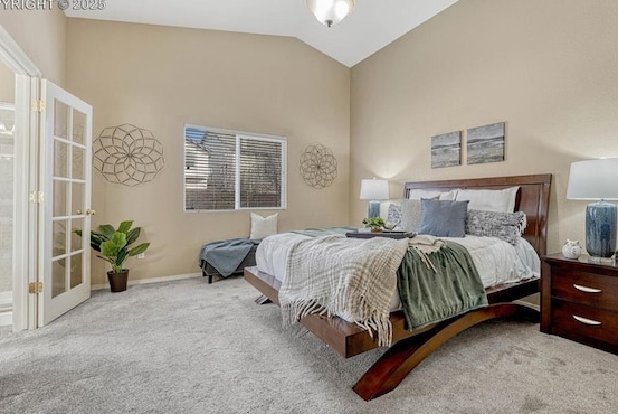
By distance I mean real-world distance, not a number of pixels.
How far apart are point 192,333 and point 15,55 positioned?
2397 mm

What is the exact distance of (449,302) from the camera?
6.79ft

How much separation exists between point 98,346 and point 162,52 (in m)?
3.52

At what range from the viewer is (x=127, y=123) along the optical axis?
411 centimetres

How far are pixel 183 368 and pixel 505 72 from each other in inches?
154

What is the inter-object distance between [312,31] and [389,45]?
3.81ft

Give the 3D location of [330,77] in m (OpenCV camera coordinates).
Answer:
(0.37, -2.17, 5.49)

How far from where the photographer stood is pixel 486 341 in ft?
7.70

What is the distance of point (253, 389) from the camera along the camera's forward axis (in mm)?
1807

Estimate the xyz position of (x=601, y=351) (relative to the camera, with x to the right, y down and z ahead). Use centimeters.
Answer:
(202, 100, 213)

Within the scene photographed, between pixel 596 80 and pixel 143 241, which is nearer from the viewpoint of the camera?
pixel 596 80

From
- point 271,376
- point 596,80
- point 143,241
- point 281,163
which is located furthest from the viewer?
point 281,163

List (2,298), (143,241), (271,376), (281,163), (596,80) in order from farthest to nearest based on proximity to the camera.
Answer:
1. (281,163)
2. (143,241)
3. (2,298)
4. (596,80)
5. (271,376)

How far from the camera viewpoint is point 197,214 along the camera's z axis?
4.48 metres

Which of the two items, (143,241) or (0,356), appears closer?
(0,356)

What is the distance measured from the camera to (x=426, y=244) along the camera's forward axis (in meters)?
2.16

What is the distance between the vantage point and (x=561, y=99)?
9.33 ft

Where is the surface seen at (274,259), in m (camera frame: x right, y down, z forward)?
(-0.28, 0.44, 2.75)

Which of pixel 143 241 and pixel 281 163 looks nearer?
pixel 143 241

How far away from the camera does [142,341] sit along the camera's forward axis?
246cm

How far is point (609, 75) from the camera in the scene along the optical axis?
2.52m

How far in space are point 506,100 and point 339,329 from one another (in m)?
3.01

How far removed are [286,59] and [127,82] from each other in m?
2.21
